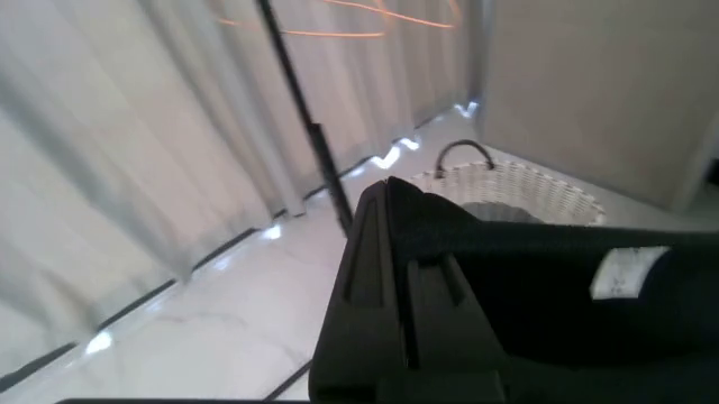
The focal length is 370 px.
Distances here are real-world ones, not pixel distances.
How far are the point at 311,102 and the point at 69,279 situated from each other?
1.104 meters

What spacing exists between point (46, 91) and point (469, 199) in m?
1.221

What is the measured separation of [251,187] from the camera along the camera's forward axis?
57.10 inches

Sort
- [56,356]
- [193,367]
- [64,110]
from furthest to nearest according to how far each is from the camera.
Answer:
1. [56,356]
2. [193,367]
3. [64,110]

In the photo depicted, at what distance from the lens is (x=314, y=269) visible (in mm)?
1392

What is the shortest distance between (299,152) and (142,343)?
942 millimetres

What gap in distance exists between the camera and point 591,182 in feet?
4.560

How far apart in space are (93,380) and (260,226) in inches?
31.07

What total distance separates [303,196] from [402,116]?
613 mm

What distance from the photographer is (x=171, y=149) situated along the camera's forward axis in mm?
1281

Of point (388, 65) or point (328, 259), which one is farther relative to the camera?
point (388, 65)

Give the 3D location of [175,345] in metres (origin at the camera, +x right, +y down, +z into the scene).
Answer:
(-0.648, 0.504, 1.286)

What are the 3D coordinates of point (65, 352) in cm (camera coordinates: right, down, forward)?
(-109.7, 56.1, 135.0)

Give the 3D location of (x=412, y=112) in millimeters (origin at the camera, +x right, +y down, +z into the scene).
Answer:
(276, -459, 1843)

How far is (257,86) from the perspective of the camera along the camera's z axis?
1.305m

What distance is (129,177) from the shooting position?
4.085ft

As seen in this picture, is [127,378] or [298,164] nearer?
[127,378]

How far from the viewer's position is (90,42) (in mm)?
1012

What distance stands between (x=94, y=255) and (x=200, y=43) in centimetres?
83.8

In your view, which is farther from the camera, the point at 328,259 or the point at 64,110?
the point at 328,259

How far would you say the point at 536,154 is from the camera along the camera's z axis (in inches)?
60.11

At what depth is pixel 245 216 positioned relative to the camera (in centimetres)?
155.8

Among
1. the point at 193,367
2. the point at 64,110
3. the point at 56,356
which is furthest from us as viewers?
the point at 56,356
